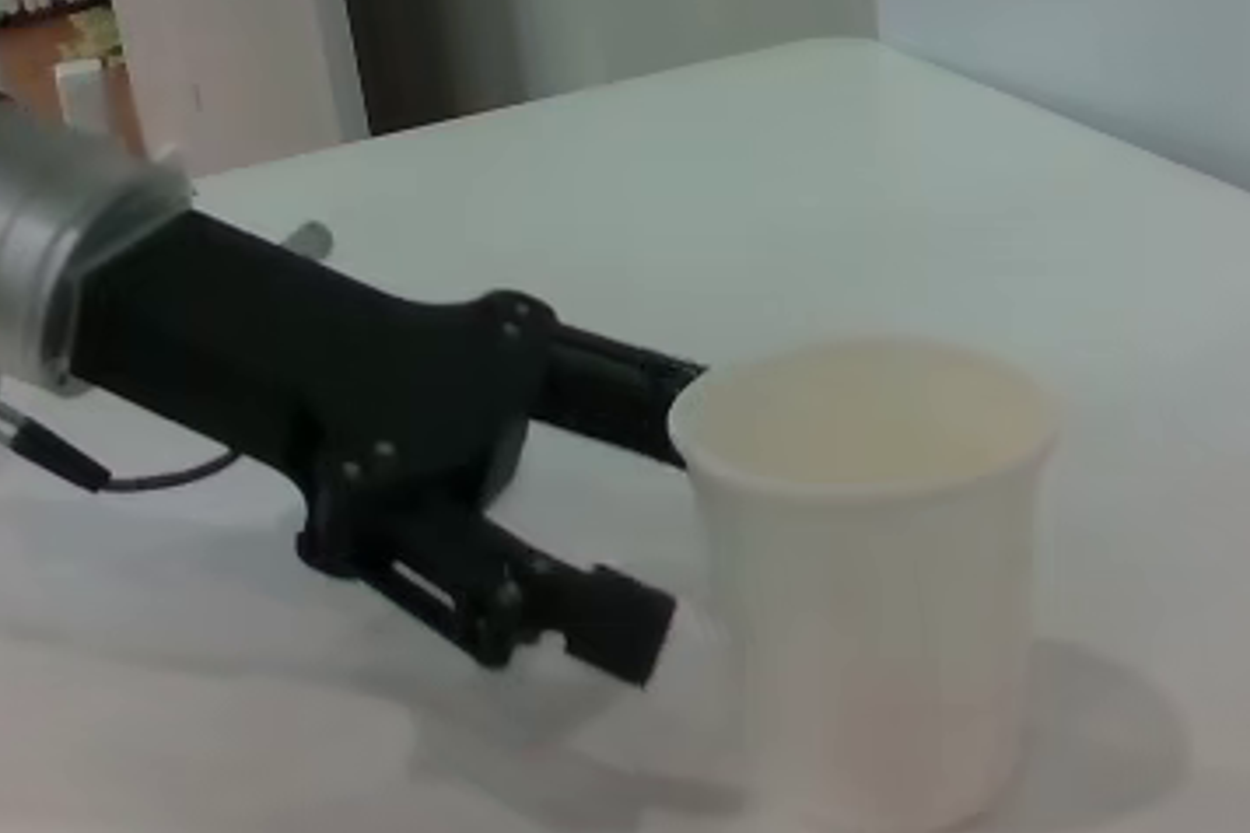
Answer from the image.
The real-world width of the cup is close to 63 mm.
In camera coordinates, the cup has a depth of 411 mm.
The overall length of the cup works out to 101 mm.
